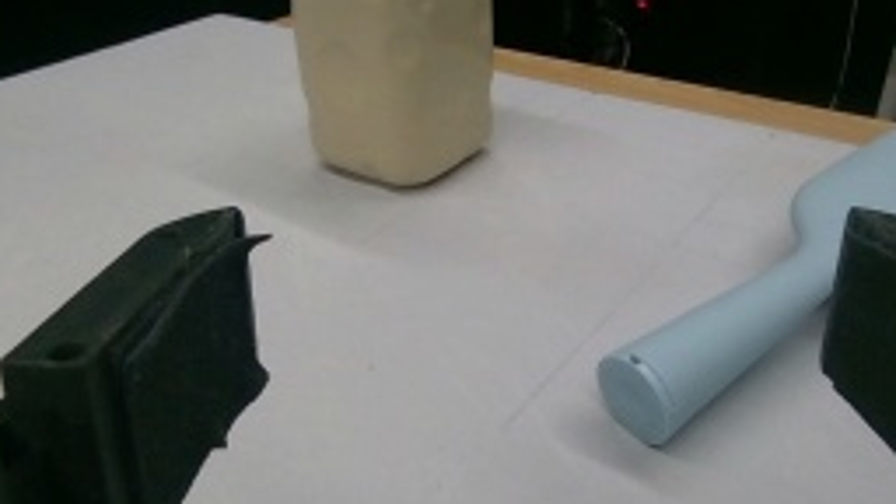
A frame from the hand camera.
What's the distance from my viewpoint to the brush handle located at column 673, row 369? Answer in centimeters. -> approximately 22.5 centimeters
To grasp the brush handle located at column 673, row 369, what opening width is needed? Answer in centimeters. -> approximately 2.5 centimeters
